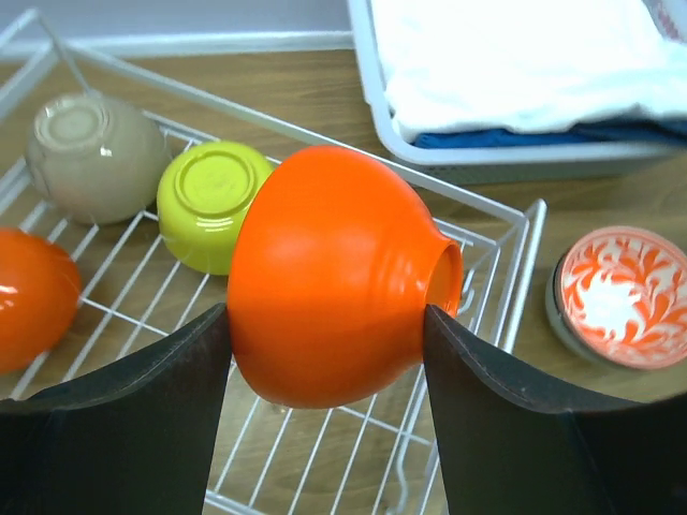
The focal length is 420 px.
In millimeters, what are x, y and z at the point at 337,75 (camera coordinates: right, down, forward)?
(-10, -219, 489)

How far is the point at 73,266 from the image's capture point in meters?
0.329

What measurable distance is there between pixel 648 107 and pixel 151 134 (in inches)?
16.18

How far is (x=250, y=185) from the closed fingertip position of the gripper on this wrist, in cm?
19.4

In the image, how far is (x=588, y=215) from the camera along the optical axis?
44.5 centimetres

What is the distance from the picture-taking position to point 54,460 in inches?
2.25

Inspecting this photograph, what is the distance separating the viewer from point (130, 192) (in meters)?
0.336

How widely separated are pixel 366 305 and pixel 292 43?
0.474 metres

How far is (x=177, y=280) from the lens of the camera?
381mm

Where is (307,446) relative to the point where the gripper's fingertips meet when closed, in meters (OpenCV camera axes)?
(-0.025, 0.130, 0.189)

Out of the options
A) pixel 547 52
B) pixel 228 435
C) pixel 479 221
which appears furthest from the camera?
pixel 479 221

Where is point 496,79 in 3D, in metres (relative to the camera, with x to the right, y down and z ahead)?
(0.123, -0.150, 0.343)

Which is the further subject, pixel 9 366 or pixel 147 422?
pixel 9 366

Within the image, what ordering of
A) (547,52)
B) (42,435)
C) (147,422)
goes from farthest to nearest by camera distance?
(547,52), (147,422), (42,435)

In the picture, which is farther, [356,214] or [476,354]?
[356,214]

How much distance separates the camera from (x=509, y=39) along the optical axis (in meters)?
0.365

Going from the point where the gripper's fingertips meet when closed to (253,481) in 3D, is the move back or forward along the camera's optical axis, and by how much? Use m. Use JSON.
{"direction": "forward", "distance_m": 0.176}

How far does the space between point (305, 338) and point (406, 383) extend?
25.7 cm

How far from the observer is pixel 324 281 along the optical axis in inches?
5.06

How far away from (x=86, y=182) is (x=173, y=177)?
67 millimetres

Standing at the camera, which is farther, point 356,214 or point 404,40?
point 404,40

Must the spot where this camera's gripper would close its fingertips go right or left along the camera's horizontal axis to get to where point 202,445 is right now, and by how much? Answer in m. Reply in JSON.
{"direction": "left", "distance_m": 0.033}

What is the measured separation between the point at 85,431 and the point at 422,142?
32.3 cm

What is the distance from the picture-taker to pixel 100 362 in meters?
0.350

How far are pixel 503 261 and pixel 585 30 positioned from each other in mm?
225

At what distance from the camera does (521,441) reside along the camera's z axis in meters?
0.062

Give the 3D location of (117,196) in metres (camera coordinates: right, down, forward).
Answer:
(-0.182, -0.052, 0.332)
